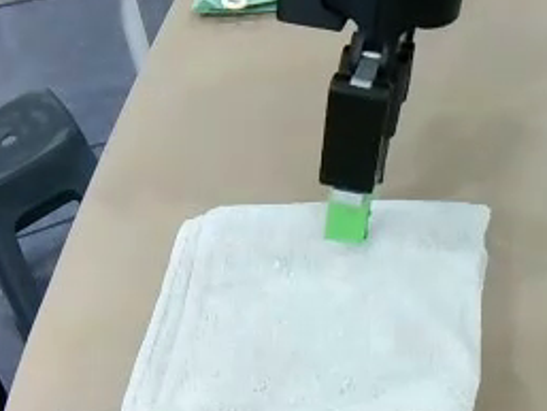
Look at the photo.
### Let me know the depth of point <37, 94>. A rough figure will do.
About 161 centimetres

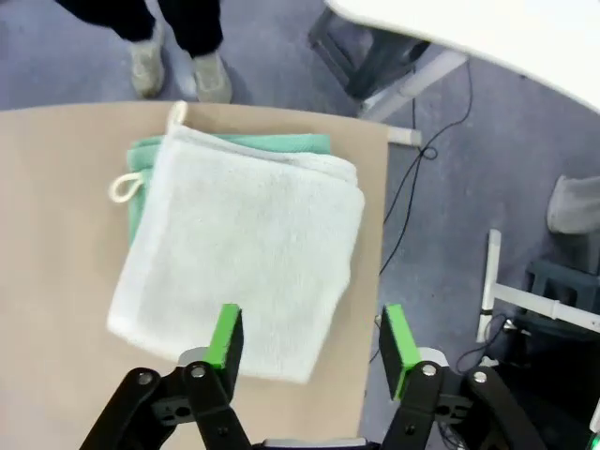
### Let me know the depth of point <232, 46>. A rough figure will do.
About 114 centimetres

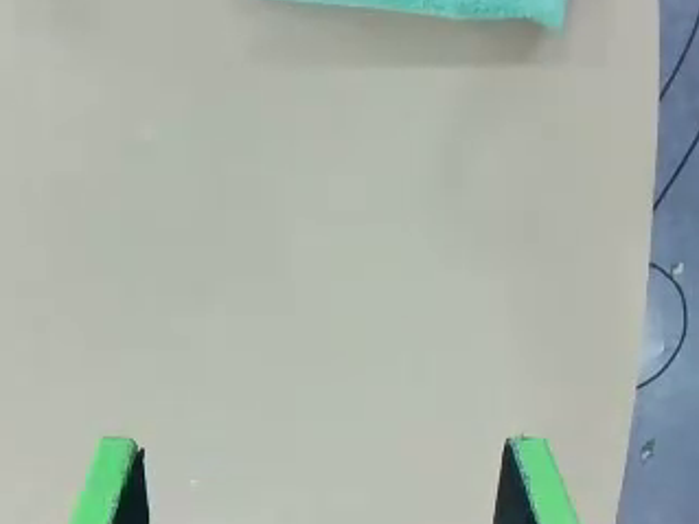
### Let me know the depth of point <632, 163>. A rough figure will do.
About 45 centimetres

